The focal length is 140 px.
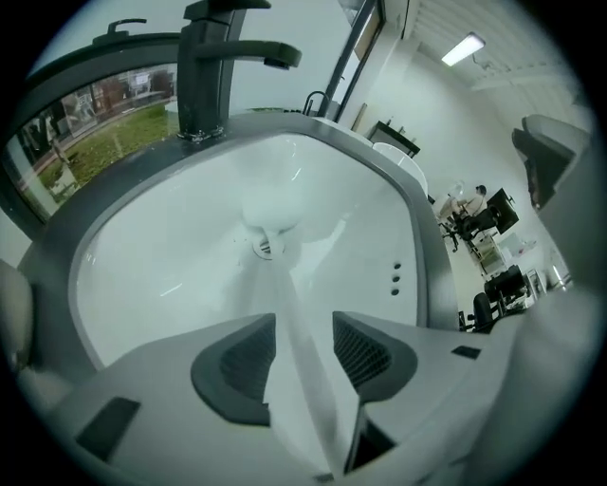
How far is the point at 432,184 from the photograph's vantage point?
3150 millimetres

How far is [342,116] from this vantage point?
2558mm

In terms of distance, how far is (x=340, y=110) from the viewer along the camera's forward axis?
245.1 cm

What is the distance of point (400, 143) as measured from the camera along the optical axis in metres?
2.855

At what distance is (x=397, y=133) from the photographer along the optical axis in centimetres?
266.1

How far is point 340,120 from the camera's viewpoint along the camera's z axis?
263.9 centimetres
